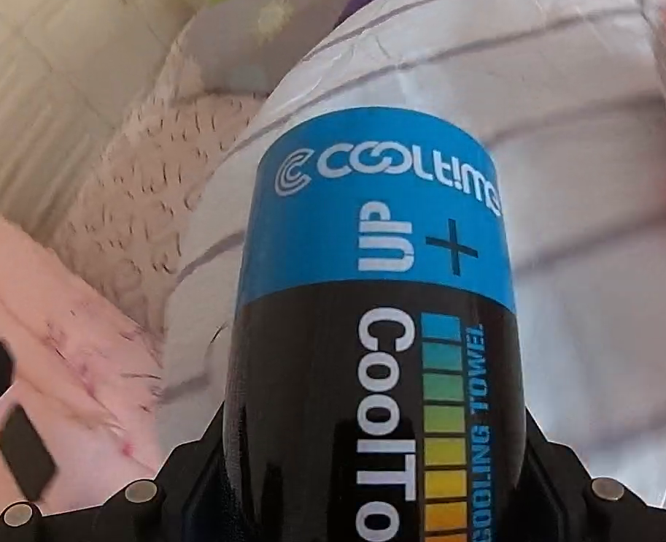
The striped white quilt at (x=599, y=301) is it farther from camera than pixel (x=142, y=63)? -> No.
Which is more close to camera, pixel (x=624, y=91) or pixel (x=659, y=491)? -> Pixel (x=659, y=491).
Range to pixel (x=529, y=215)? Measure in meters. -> 0.155 meters.
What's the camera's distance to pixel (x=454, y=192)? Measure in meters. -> 0.089 meters.
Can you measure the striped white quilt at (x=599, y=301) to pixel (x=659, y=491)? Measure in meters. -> 0.067 meters.
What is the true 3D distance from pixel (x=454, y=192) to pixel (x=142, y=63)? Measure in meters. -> 1.895 meters.
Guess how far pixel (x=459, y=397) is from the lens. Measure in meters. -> 0.074 meters.
